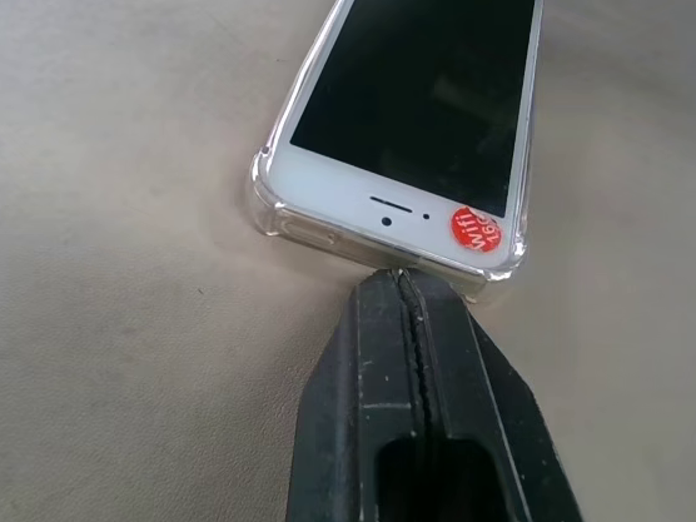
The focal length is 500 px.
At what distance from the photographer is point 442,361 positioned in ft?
0.21

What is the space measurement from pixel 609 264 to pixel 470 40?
69 mm

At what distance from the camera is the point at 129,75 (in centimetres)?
11.9

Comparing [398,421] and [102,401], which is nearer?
[398,421]

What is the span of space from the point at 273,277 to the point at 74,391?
4.1 cm

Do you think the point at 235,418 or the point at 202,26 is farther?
the point at 202,26

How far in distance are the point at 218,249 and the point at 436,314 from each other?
5.1 centimetres

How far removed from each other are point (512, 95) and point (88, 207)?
0.10 m

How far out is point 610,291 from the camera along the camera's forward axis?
0.375 ft

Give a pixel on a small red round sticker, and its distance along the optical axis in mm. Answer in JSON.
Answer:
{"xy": [476, 229], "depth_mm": 106}

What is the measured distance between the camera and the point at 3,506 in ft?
0.25

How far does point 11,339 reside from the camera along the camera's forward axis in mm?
88

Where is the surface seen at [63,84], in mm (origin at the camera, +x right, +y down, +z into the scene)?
(-66, -41, 115)

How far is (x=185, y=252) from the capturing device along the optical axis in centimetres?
10.1

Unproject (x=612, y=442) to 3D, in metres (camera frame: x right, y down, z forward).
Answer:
(0.053, 0.036, 0.096)

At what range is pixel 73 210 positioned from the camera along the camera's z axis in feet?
0.33

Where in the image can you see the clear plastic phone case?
(266, 203)

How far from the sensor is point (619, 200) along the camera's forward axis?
128mm

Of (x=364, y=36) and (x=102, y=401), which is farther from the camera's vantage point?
(x=364, y=36)
